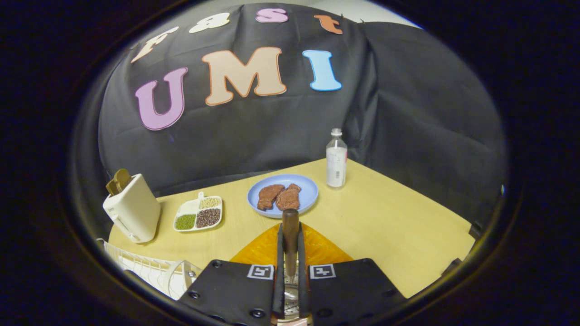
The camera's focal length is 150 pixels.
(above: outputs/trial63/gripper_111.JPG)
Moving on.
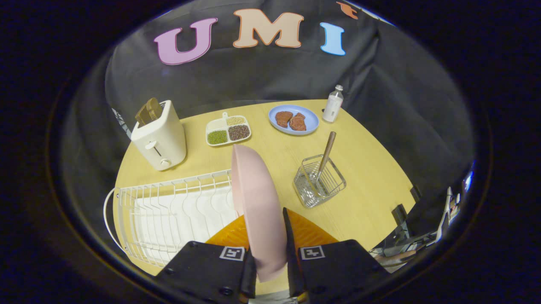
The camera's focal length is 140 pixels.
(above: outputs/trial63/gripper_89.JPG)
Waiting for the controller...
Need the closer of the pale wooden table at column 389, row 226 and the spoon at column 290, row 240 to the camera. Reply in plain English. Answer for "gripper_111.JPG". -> That would be the spoon.
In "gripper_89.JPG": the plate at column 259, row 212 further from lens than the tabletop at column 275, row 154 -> No
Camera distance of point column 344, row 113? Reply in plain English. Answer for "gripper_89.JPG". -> Point column 344, row 113 sits about 726 mm away.
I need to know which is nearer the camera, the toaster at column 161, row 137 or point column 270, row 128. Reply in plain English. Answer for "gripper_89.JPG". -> The toaster at column 161, row 137 is closer.
